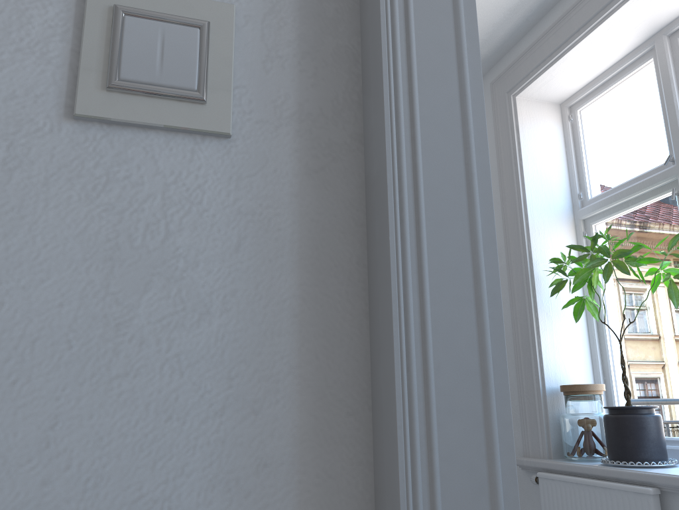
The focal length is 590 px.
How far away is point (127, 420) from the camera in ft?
1.39

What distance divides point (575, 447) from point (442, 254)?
2507 millimetres

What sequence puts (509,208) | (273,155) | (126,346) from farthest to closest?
(509,208) > (273,155) > (126,346)

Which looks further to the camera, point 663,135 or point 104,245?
point 663,135

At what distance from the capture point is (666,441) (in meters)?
2.56

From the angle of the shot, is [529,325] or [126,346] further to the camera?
[529,325]

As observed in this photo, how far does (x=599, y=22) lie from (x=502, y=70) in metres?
0.76

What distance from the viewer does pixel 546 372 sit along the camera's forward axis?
288 cm

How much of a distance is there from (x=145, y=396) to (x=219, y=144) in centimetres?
21

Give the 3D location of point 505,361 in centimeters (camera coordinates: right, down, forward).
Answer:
(14, 8, 48)

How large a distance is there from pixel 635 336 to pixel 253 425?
2774mm

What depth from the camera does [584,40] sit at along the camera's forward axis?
2.75 metres

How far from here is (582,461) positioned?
262 centimetres

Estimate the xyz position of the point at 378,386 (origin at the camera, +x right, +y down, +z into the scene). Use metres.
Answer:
(0.03, 0.10, 0.47)

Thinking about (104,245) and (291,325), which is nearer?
(104,245)

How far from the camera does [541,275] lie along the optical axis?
9.86 ft

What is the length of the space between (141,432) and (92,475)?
0.04 metres

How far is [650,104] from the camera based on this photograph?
2790 millimetres

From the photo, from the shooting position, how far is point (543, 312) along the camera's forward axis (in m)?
2.96

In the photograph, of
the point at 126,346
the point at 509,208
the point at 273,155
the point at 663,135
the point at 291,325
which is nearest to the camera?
the point at 126,346

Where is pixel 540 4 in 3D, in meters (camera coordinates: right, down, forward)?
(1.01, -1.27, 2.94)

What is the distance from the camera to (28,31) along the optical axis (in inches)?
18.5

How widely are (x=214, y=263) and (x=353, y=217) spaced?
0.42 feet
